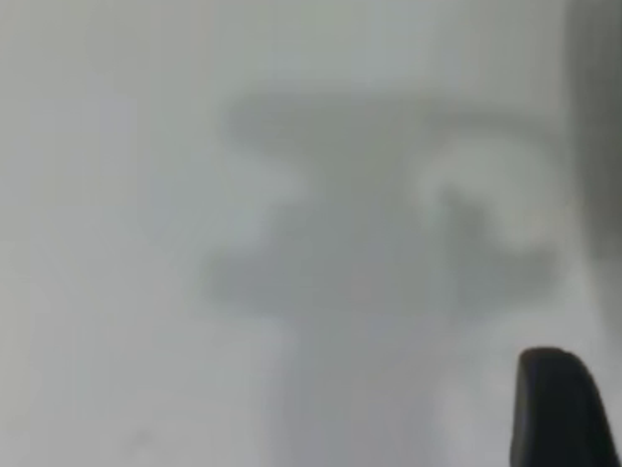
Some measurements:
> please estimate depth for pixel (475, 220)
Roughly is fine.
491 millimetres.
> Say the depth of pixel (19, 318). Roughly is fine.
514 millimetres.
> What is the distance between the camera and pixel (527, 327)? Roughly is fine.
489 millimetres.
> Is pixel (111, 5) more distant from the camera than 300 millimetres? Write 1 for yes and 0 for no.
1
